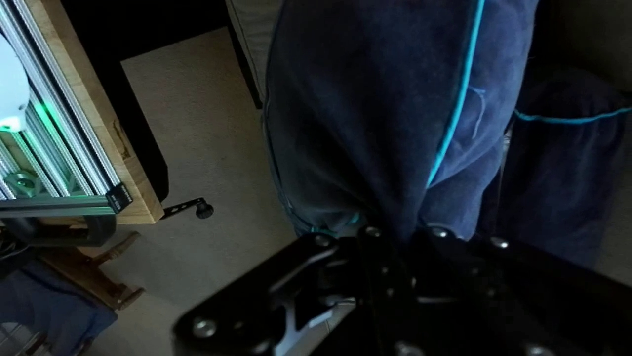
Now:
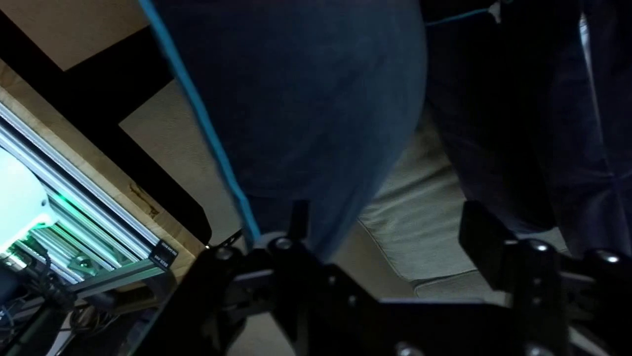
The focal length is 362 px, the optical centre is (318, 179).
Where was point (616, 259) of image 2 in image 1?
on the gripper
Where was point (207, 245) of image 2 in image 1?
[161, 203]
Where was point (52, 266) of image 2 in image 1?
out of view
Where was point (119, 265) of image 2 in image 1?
[68, 194]
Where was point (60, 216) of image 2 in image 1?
[30, 126]
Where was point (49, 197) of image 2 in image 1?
[30, 103]
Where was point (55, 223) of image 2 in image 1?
[19, 131]
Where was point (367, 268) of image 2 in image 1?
hidden
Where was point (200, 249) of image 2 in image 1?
[155, 205]
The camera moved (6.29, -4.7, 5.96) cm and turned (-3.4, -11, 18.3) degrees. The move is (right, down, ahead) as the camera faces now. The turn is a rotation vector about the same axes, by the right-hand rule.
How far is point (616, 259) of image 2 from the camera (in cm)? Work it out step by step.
Match in image 1: it moves with the camera, so can't triangulate
Depth ≈ 11.1 cm
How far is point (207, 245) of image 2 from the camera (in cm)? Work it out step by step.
Match in image 1: (161, 203)
Lens distortion: small
Without the rotation = (161, 203) rotated by (3.4, 11, -18.3) degrees = (249, 215)
Disparity in x = 249 - 207 = 42 px
Pixels from centre = 249 - 318 = -69 px
Depth = (focal length · move right - pixels from centre · move ahead) / disparity = (362 · 6.29 - (-69) · 5.96) / 42 = (2276.98 - (-411.24)) / 42 = 2688.22 / 42 = 64.0 cm
